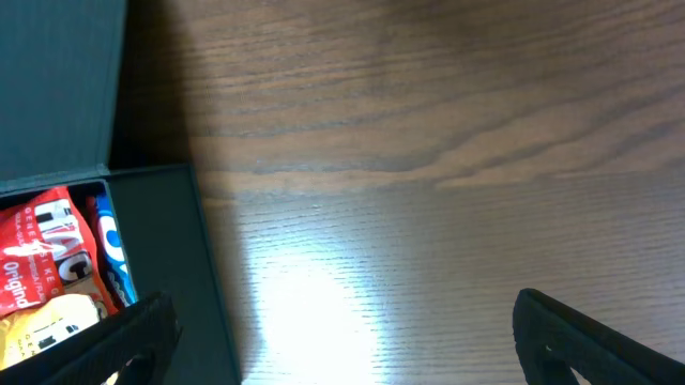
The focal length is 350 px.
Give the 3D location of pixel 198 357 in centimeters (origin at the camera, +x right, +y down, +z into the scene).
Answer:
(-9.3, 11.1, 22.9)

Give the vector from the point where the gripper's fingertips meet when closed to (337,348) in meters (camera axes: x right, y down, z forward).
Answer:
(-0.001, 0.084, 0.167)

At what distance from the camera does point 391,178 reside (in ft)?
0.78

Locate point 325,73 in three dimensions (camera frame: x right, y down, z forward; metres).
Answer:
(-0.009, -0.078, 0.230)

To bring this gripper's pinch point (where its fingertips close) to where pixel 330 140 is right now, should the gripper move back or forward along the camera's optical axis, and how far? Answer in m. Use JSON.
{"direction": "forward", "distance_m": 0.142}

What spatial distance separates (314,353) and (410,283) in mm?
92

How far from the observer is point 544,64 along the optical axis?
8.51 inches

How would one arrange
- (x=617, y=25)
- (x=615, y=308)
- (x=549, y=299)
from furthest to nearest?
(x=615, y=308), (x=617, y=25), (x=549, y=299)

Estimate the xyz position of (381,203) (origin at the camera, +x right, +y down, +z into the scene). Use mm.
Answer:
(29, 9, 241)

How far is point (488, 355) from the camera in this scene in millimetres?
251

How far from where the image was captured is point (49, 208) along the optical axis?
0.21 meters

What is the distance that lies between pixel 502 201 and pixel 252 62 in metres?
0.19

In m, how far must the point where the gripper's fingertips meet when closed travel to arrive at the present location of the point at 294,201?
0.16

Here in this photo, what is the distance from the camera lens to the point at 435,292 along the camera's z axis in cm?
24.7

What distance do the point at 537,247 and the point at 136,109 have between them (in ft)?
0.97

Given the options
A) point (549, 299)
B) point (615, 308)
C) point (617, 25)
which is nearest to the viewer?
point (549, 299)

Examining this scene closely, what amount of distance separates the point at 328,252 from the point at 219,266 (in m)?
0.08

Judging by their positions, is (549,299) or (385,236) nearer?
(549,299)

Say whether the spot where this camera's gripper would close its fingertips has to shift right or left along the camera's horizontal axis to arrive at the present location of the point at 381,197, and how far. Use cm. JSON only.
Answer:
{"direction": "right", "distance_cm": 2.9}

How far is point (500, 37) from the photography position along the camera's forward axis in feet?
0.71

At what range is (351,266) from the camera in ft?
0.82

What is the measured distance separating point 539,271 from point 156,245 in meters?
0.25

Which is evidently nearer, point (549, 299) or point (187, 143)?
point (549, 299)

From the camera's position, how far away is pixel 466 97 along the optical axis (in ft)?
0.73

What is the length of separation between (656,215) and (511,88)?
12.7cm

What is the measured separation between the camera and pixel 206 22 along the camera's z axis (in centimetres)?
23.2

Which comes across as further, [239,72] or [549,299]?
[239,72]
